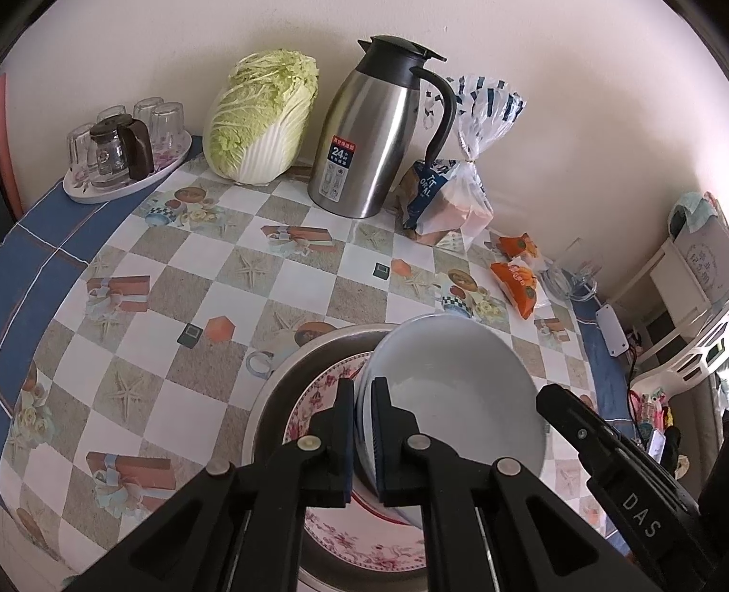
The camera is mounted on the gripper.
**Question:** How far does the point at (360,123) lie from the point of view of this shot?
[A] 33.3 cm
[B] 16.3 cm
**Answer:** [A] 33.3 cm

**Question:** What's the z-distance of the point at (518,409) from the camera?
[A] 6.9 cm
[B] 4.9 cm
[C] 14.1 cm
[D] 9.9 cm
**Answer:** [C] 14.1 cm

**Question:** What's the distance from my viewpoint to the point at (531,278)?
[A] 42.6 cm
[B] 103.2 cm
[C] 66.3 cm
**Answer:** [A] 42.6 cm

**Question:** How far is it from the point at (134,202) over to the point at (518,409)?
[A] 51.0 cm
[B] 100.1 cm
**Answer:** [A] 51.0 cm

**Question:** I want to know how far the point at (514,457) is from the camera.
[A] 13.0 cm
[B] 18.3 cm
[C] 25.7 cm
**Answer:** [A] 13.0 cm

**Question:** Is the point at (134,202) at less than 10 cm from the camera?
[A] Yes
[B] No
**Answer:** [B] No

